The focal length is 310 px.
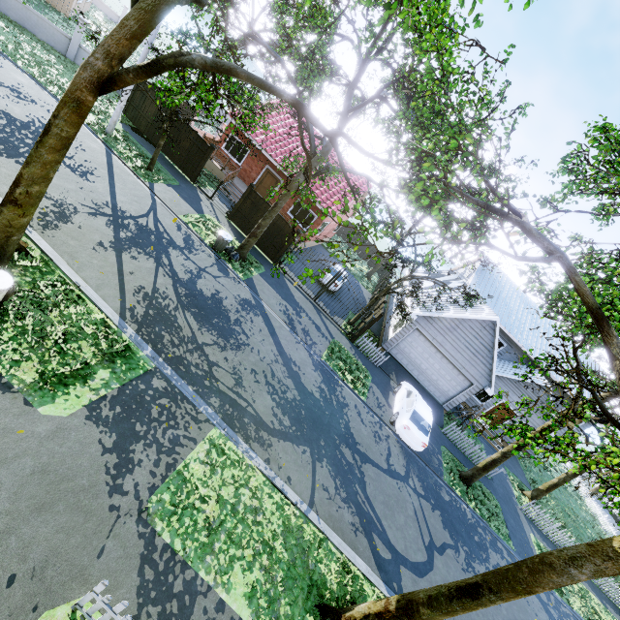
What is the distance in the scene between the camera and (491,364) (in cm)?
1864

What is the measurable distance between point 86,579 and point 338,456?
768 centimetres

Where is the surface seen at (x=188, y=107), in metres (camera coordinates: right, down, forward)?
(-8.76, -14.62, 22.33)

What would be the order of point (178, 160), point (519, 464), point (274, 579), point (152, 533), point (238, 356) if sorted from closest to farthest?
1. point (152, 533)
2. point (274, 579)
3. point (238, 356)
4. point (178, 160)
5. point (519, 464)

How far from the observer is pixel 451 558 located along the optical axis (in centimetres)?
1134

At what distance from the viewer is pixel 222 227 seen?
57.5 feet

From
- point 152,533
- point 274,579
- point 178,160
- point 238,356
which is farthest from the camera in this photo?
point 178,160

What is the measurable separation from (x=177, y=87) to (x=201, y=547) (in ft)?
37.3

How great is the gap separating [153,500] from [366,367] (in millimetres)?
13166

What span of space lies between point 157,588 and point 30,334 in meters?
5.62

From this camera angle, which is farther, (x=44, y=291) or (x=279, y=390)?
(x=279, y=390)

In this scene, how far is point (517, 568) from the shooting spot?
516 cm

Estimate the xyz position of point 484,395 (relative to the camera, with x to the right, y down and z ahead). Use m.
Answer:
(13.67, 6.70, 24.23)

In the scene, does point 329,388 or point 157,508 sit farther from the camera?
point 329,388

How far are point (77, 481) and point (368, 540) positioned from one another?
7.98 meters

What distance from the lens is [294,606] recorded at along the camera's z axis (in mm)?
6570

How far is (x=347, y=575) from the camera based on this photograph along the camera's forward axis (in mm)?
8008

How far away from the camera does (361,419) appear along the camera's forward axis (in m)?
13.7

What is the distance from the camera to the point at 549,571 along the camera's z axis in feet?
15.9

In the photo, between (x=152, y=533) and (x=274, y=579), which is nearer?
(x=152, y=533)

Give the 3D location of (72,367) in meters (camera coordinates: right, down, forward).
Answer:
(-5.27, 1.28, 6.87)

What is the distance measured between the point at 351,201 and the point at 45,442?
22.4 metres

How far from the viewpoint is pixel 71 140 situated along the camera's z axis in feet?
21.0
